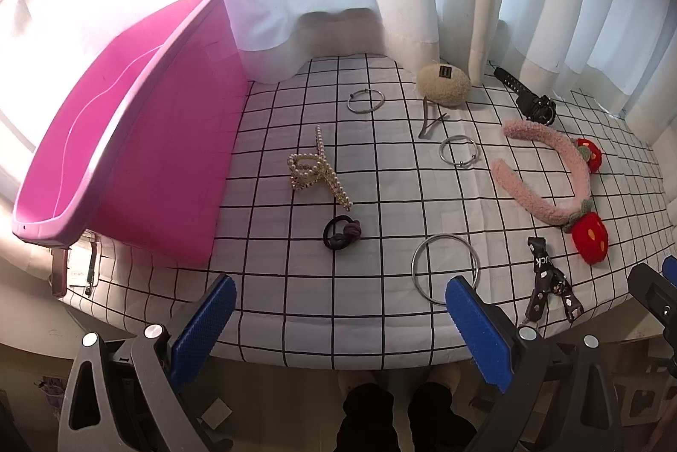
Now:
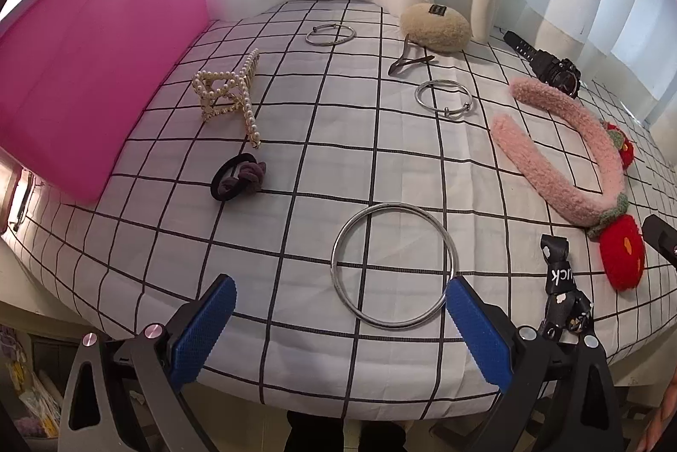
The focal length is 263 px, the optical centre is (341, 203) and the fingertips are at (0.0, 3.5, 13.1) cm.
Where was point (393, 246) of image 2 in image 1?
[443, 259]
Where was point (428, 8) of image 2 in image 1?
[438, 71]
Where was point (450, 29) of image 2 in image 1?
[456, 90]
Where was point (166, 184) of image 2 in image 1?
[280, 242]
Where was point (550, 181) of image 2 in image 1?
[531, 202]
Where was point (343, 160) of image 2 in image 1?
[404, 211]
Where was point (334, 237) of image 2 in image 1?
[410, 259]
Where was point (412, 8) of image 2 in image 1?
[425, 71]
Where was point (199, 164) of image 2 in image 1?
[304, 225]
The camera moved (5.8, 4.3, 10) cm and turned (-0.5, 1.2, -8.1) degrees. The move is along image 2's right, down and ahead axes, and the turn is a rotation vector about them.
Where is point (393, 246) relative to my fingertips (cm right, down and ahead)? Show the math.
Same point in image 1: (443, 259)
Lens distortion: too large to triangulate
Depth by eye ≈ 14.6 cm
Right of the camera ≈ 3.0 cm
Down from the camera ≈ 2.5 cm
Offset = (right, down, depth) − fingertips = (3.0, 2.5, 14.6) − (0.0, 3.5, 13.1) = (3.0, -1.0, 1.5) cm
Would the fingertips close on that exact spot? no
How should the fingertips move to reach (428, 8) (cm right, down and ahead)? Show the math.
Same point in image 1: (438, 71)
Lens distortion: too large to triangulate
Depth by eye ≈ 20.8 cm
Right of the camera ≈ 9.1 cm
Down from the camera ≈ -20.3 cm
Offset = (right, down, depth) − fingertips = (9.1, -20.3, 20.8) − (0.0, 3.5, 13.1) = (9.1, -23.8, 7.7) cm
Would the fingertips close on that exact spot? no
